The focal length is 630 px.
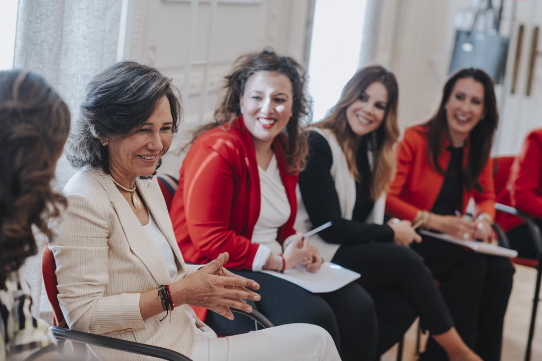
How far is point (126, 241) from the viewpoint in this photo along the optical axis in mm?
1539

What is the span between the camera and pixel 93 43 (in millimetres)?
2145

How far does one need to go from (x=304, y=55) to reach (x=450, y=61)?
1.60m

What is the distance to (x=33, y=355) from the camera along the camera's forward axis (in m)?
1.19

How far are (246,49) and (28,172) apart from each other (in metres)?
2.80

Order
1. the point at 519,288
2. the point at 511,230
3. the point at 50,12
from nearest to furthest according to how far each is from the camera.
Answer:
the point at 50,12
the point at 511,230
the point at 519,288

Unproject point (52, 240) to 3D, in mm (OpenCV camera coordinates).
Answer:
(-427, 117, 1226)

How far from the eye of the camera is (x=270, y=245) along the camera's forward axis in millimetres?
2312

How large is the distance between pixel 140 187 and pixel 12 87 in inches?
25.0

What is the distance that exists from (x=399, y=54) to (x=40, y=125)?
178 inches

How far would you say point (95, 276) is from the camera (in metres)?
1.45

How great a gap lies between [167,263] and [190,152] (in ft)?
1.96

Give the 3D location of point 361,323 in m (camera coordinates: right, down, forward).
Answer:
(0.32, 0.51, 2.22)

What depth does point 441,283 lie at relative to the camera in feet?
9.59

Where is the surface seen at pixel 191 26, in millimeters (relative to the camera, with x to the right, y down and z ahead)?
(-371, -719, 2916)

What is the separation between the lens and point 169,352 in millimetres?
1459

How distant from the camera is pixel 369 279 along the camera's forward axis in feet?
8.27

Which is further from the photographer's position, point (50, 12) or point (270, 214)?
point (270, 214)

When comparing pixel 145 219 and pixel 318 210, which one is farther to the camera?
pixel 318 210

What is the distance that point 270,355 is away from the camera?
1.66 m

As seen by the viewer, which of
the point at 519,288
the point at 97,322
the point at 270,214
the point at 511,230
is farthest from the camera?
the point at 519,288

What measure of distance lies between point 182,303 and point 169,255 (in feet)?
0.72

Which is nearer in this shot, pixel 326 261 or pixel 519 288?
pixel 326 261
